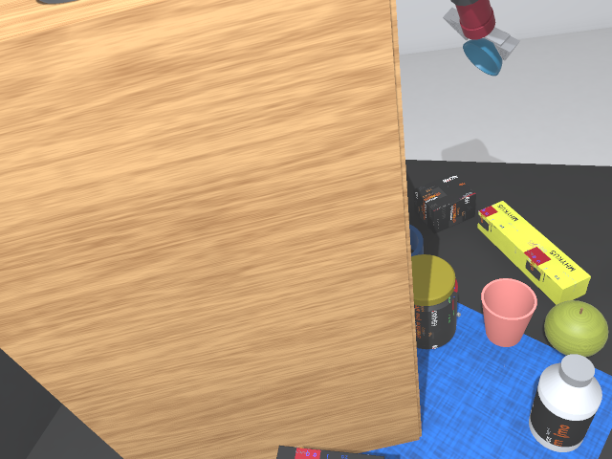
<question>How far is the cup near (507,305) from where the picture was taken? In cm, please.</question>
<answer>68.1cm.</answer>
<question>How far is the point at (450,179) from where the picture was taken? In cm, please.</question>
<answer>85.5cm.</answer>
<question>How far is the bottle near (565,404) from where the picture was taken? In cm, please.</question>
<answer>50.3cm.</answer>
